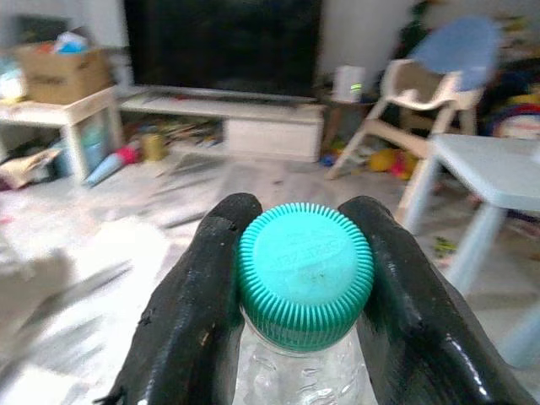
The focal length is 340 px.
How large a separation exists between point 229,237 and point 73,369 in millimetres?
1073

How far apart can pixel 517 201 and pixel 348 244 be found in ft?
3.537

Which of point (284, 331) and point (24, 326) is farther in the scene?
point (24, 326)

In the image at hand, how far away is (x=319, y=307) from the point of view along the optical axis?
6.5 centimetres

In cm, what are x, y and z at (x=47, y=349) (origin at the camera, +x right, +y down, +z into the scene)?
(-62.1, 42.3, 94.9)

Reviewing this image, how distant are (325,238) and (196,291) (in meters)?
0.029

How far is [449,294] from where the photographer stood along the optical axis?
0.062 m

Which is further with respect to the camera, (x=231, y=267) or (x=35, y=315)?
(x=35, y=315)

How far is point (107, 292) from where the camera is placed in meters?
1.132

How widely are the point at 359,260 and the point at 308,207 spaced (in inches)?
0.65

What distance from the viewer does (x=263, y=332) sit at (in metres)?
0.072

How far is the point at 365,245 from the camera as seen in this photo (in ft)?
0.249

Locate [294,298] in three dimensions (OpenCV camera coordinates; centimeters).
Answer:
(0.5, 1.9, 6.6)

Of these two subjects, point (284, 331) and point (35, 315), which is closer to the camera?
point (284, 331)

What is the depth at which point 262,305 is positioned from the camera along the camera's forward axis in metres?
0.067

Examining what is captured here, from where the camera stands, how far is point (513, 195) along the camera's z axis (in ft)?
3.048

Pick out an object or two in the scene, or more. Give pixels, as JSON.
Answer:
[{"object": "teal-capped clear bottle", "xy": [304, 274]}]

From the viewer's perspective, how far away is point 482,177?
3.382ft
